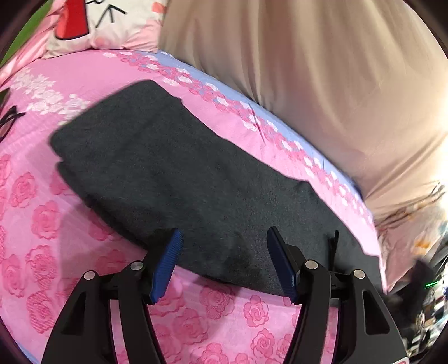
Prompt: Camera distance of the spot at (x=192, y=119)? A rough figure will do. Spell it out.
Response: eight inches

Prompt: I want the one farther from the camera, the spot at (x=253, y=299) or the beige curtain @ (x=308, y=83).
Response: the beige curtain @ (x=308, y=83)

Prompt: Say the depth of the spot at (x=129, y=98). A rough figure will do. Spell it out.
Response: six inches

